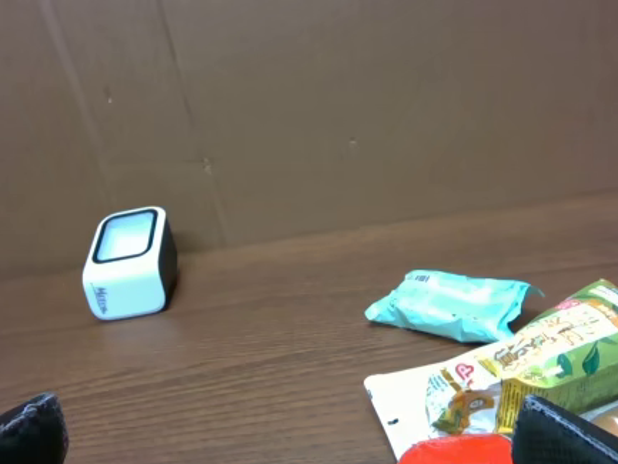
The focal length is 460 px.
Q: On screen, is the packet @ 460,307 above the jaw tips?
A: Yes.
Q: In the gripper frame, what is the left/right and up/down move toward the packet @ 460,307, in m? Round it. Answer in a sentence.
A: Aligning the claw with the packet @ 460,307 in gripper coordinates takes 0.14 meters right and 0.13 meters down.
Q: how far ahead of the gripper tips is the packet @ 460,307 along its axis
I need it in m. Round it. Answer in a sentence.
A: The packet @ 460,307 lies ahead of the gripper tips, along the gripper axis, by 0.26 meters.
